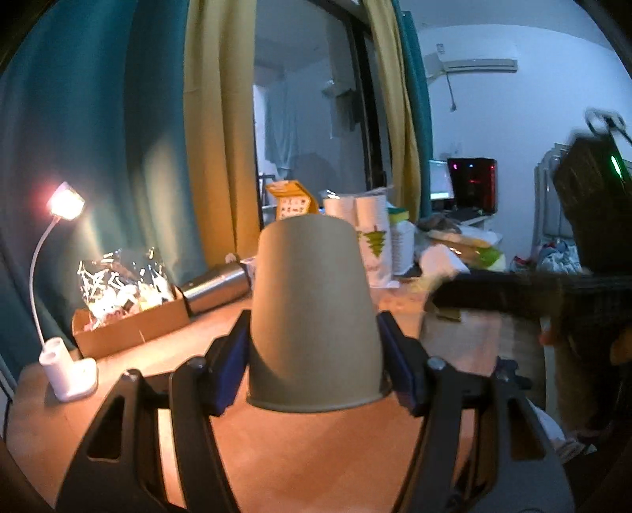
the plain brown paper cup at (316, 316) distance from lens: 8.7 centimeters
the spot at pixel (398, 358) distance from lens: 8.3 centimeters
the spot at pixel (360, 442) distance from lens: 19.5 centimeters
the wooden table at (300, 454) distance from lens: 18.7 centimeters
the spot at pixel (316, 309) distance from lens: 8.8 centimeters
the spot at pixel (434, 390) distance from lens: 6.6 centimeters
